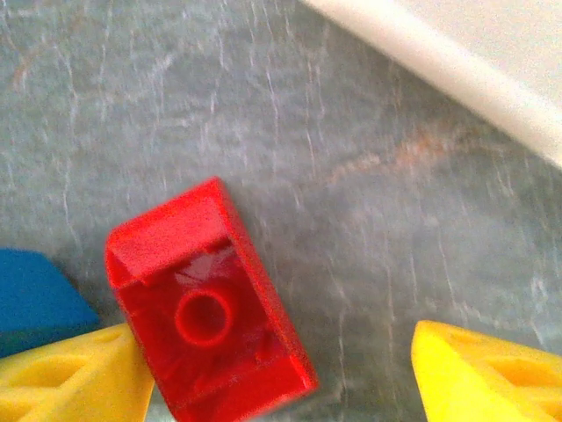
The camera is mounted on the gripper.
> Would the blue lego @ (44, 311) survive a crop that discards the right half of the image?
Yes
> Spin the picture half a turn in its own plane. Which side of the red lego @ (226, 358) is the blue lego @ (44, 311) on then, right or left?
Right
